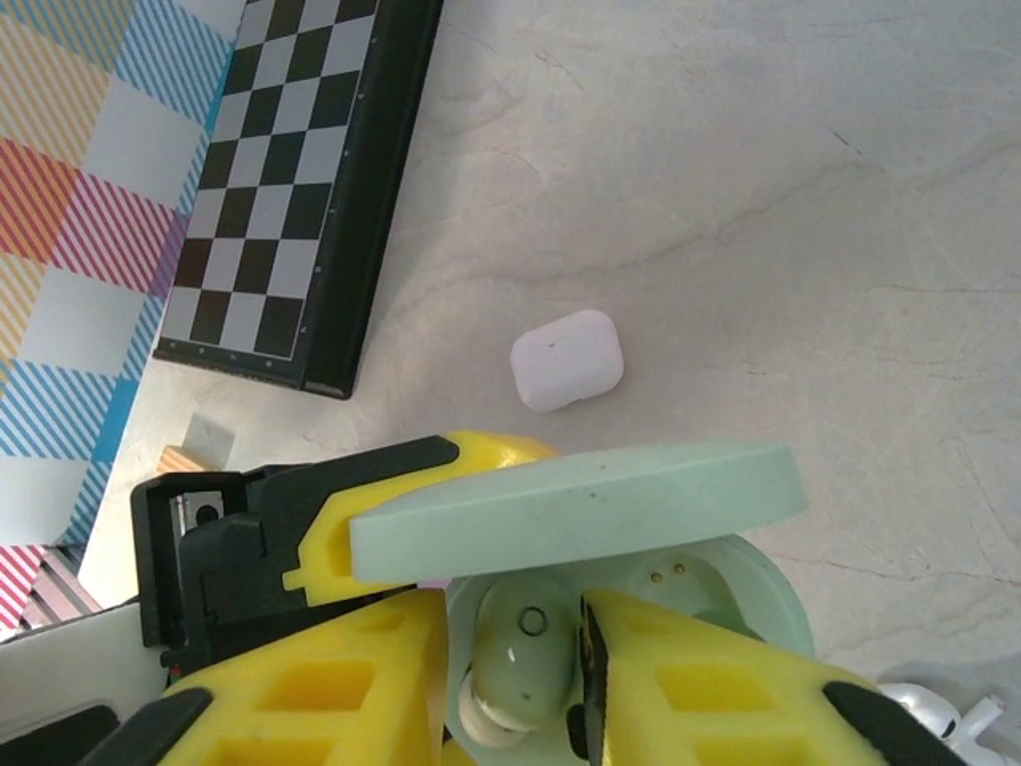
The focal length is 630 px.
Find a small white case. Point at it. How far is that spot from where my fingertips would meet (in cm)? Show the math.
Where the fingertips would meet: at (513, 621), depth: about 9.3 cm
Small white case: at (565, 359), depth: about 32.0 cm
Forward = object depth - fingertip depth = 32.0 - 9.3 = 22.7 cm
Right of the fingertips: about 3.0 cm
Down from the fingertips: about -4.8 cm
Straight-line distance = sqrt(forward^2 + right^2 + down^2) = sqrt(22.7^2 + 3.0^2 + (-4.8)^2) = 23.4 cm
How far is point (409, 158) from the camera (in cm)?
43.5
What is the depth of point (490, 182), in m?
0.39
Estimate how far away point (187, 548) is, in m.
0.12
